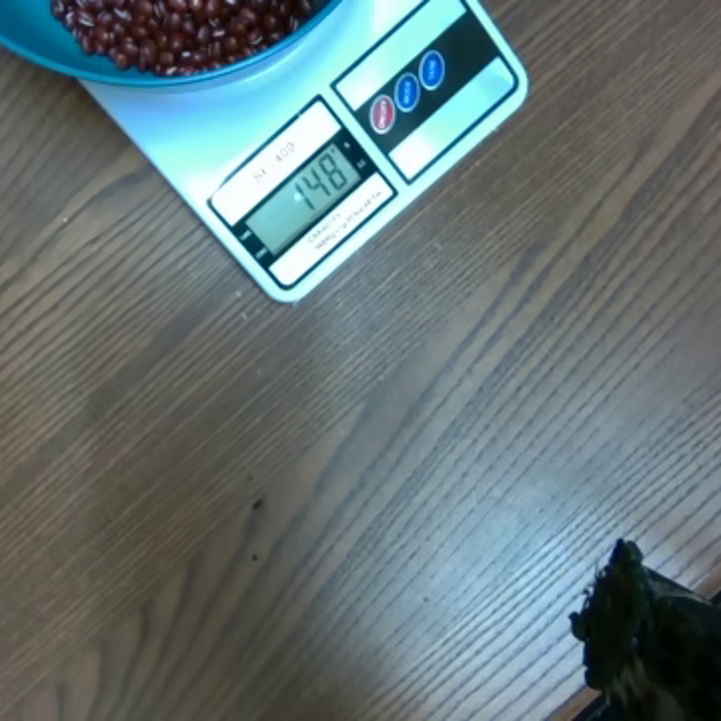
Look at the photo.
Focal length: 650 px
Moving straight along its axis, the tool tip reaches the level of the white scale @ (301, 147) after 23 cm.
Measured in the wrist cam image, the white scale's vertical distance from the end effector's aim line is 3 cm up.
